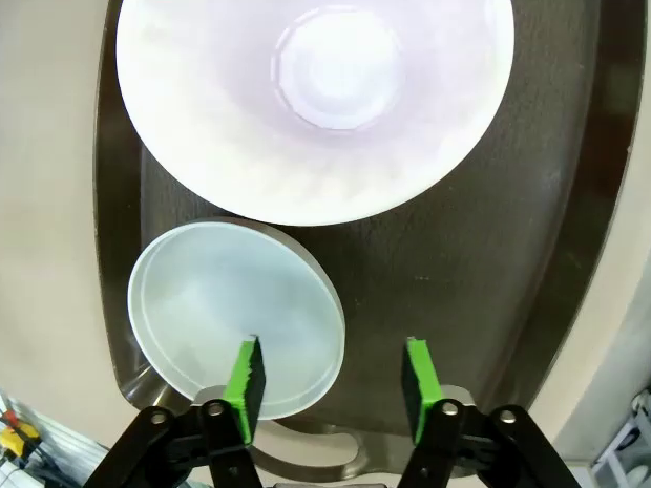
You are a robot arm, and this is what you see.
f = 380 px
Q: Depth to pixel (x=208, y=355), please. Report lengths in centimetres. Round it. Spell it out.
A: twenty-one centimetres
Q: Depth to pixel (x=590, y=353), please. Report lengths in centimetres. Round it. Spell it out.
A: twenty-two centimetres
Q: Depth to pixel (x=648, y=373), please. Report lengths in centimetres. Round it. Spell it out.
A: one hundred twenty-three centimetres
Q: Depth to pixel (x=360, y=29), please. Report lengths in centimetres. Round it. Spell it out.
A: sixteen centimetres
